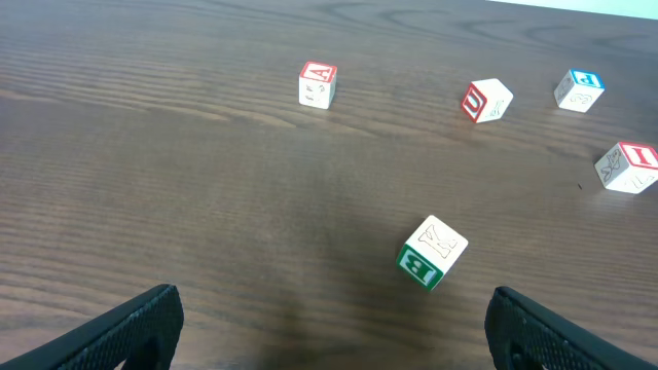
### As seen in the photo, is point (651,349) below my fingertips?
yep

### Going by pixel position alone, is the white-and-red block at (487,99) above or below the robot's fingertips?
above

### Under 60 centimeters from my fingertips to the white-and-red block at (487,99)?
yep

